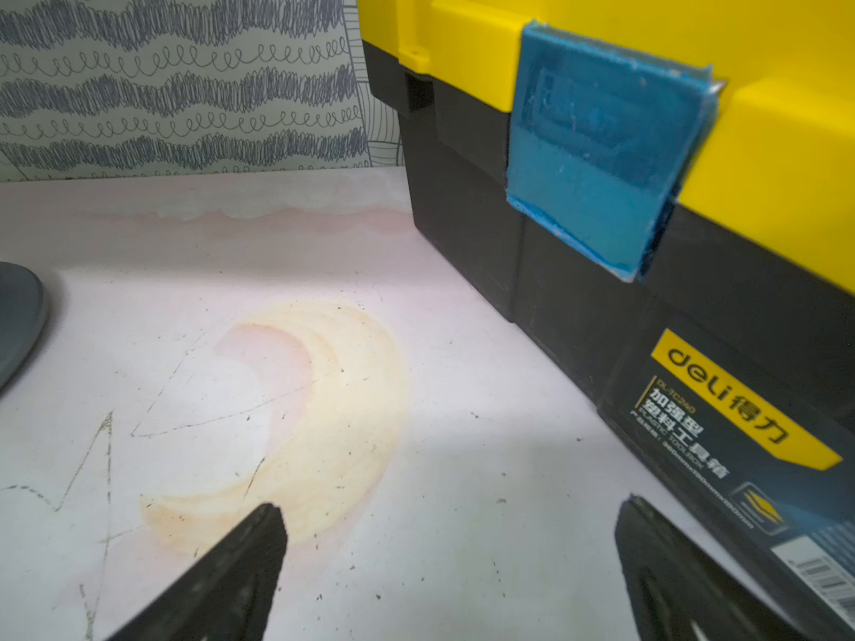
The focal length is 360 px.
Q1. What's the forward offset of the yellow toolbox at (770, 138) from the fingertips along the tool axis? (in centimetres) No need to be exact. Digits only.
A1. 2

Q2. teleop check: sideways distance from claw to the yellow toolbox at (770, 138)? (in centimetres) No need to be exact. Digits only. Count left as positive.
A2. -7

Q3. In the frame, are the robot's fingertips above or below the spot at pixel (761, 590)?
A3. above

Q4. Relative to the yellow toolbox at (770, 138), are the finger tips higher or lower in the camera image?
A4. lower

